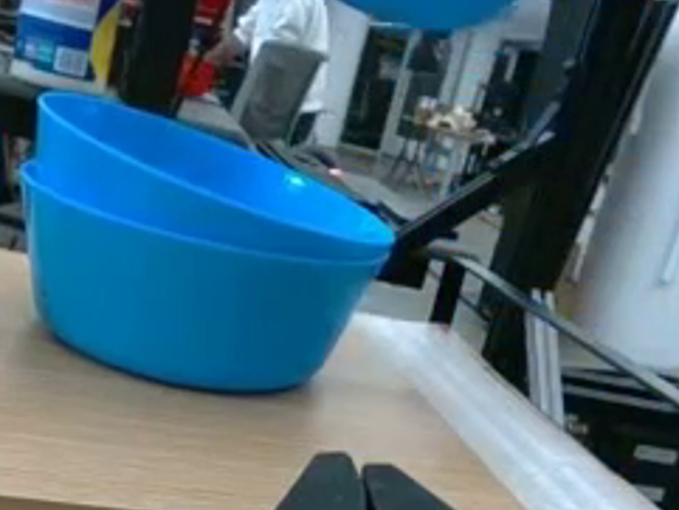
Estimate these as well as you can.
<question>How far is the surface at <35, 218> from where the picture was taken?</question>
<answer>Approximately 10.7 inches.</answer>
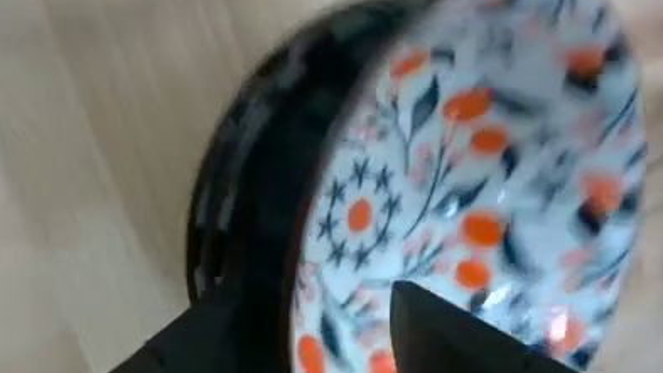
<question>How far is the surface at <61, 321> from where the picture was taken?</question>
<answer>Approximately 12.8 inches.</answer>
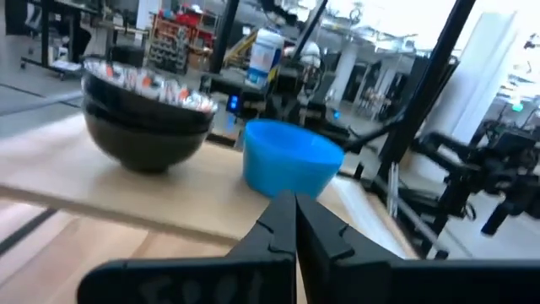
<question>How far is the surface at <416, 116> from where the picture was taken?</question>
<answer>Approximately 26.1 inches.</answer>
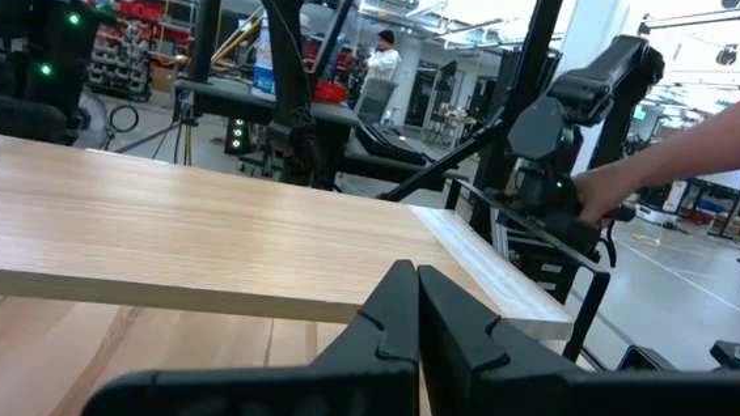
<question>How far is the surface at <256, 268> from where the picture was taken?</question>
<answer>Approximately 8.7 inches.</answer>
